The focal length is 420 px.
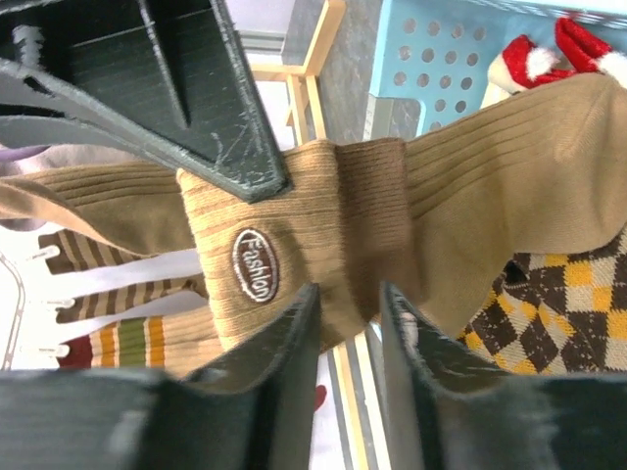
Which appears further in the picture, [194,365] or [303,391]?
[194,365]

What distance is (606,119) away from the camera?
16.0 cm

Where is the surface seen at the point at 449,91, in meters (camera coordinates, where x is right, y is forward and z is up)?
(0.087, 0.262, 0.092)

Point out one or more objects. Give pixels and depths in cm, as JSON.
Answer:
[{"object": "basket wall", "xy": [444, 69], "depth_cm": 25.4}]

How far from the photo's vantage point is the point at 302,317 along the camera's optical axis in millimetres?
107

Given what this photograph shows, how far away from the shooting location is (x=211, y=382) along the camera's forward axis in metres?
0.070

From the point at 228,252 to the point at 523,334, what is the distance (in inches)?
6.93

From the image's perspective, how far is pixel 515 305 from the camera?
0.227m

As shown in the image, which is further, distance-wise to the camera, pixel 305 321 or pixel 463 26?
pixel 463 26

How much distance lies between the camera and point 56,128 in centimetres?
16.5

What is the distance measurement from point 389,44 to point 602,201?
5.66 inches

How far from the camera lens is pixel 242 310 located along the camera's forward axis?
0.464ft

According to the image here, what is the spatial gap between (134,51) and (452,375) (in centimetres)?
14.1

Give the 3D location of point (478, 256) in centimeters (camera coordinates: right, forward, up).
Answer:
(7.2, 17.8, -0.9)

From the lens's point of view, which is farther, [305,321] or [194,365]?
[194,365]

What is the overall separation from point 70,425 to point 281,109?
61.3cm

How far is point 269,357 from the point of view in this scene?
3.29 inches

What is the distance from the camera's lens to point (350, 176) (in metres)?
0.139
